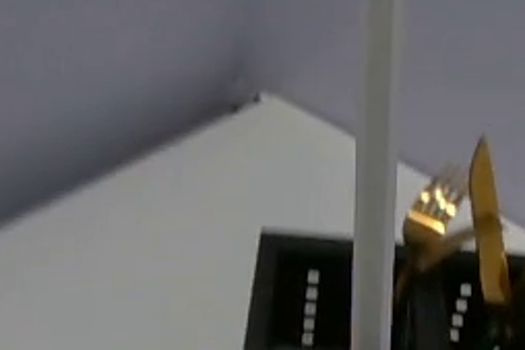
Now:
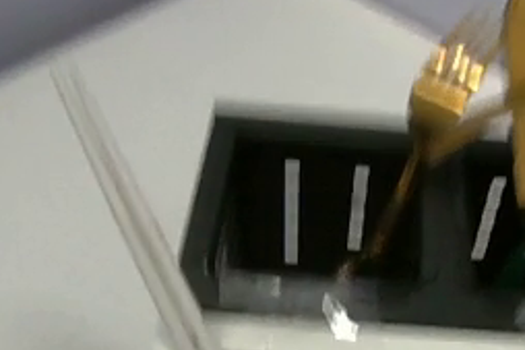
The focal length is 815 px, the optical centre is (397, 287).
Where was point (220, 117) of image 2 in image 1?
[266, 234]
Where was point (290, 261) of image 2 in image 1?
[307, 343]
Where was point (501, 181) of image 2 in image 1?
[467, 286]
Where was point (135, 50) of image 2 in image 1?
[167, 178]
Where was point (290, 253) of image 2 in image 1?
[307, 337]
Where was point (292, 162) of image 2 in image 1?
[313, 271]
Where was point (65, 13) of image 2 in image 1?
[106, 146]
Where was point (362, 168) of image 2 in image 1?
hidden
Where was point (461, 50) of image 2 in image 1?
[440, 191]
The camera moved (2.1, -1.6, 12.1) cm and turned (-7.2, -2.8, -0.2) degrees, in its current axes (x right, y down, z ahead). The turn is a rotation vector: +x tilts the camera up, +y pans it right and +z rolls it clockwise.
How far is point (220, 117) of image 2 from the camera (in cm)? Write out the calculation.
Match in image 1: (266, 234)
Lens distortion: small
Without the rotation = (266, 234) rotated by (7.2, 2.8, 0.2) degrees = (305, 130)
Parallax in x = 305 - 220 = 85 px
Pixels from centre = 305 - 397 = -92 px
Depth = (focal length * move right - pixels from centre * move ahead) / parallax = (815 * 2.1 - (-92) * 12.1) / 85 = (1711.5 - (-1113.2)) / 85 = 2824.7 / 85 = 33.2 cm
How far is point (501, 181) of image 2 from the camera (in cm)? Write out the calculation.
Match in image 1: (467, 286)
Lens distortion: small
Without the rotation = (467, 286) rotated by (7.2, 2.8, 0.2) degrees = (508, 183)
Parallax in x = 508 - 501 = 7 px, too small to triangulate
Depth by eye ≈ 34.5 cm
